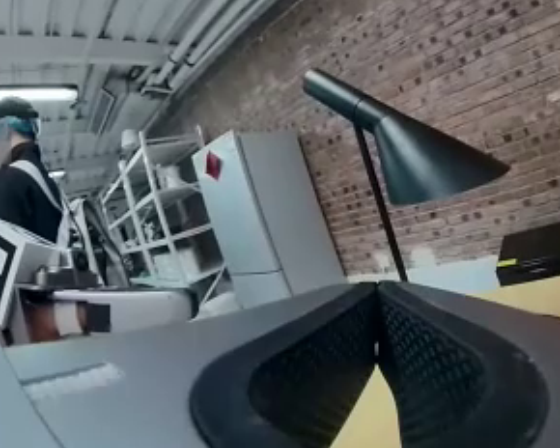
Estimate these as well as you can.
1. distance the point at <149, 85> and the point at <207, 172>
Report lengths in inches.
That's roughly 68.3in.
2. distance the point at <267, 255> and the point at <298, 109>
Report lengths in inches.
That's roughly 41.4in.
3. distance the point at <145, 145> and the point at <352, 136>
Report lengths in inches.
That's roughly 75.6in.
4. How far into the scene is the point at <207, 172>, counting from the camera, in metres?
1.919m from the camera.
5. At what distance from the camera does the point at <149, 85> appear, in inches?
It's 114.3in away.
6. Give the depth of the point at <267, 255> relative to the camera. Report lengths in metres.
1.790m.
